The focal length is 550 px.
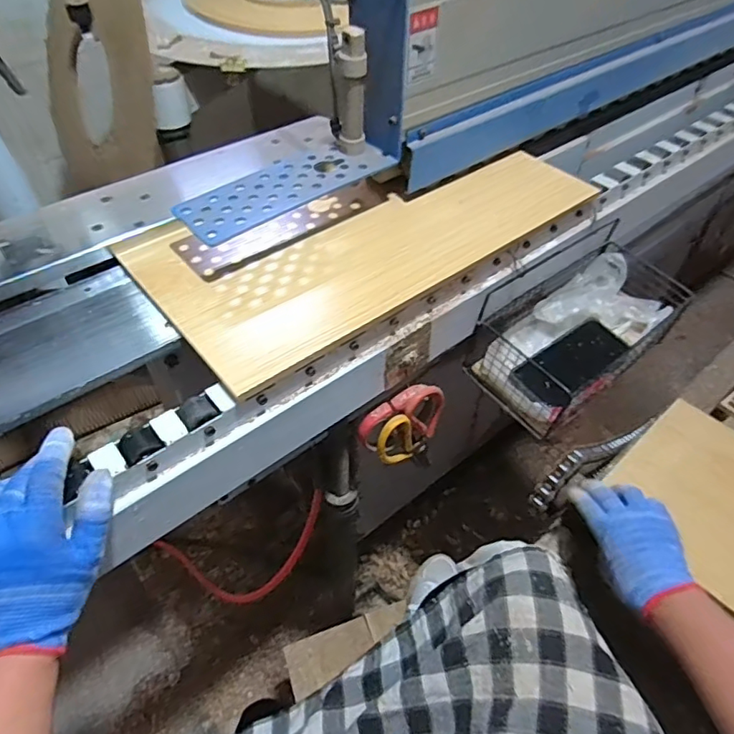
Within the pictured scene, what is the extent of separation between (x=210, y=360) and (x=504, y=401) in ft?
1.18

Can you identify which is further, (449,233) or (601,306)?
(601,306)

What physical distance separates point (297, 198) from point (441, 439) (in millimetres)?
800

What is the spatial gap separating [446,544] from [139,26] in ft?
4.06

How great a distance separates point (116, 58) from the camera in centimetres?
102.0

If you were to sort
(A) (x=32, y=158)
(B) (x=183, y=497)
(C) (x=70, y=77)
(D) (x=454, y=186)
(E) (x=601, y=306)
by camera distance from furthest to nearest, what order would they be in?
(A) (x=32, y=158), (C) (x=70, y=77), (E) (x=601, y=306), (D) (x=454, y=186), (B) (x=183, y=497)

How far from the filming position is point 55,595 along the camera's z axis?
14.20 inches

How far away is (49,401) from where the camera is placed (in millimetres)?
447

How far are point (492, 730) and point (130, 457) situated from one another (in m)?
0.37

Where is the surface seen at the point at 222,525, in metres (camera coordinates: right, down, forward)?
(-0.354, 0.388, 1.344)

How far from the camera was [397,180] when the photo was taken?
63.7 centimetres

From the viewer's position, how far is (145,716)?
1.07m

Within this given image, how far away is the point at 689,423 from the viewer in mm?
689

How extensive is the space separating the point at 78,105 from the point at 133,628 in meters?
1.14

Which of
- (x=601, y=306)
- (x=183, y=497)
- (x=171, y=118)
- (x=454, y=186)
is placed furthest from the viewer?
(x=171, y=118)

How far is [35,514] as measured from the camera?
1.180ft

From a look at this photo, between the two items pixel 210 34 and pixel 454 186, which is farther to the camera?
pixel 210 34

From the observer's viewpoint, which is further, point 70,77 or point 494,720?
point 70,77

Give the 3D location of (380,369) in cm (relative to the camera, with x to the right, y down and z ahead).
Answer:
(1.3, 0.3, 55.0)

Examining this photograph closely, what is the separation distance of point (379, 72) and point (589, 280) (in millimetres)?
385

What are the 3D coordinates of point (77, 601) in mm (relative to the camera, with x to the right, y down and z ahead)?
(-197, 159, 372)

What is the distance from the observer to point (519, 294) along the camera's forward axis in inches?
25.53

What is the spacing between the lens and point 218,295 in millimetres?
528
